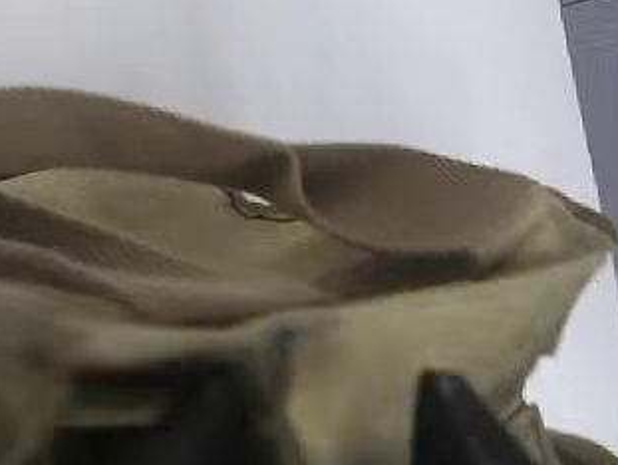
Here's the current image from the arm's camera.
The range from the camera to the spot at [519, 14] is 65.0 cm.
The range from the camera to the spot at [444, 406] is 10.8 cm.
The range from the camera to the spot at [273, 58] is 43.3 cm.
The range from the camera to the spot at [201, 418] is 10.3 cm.
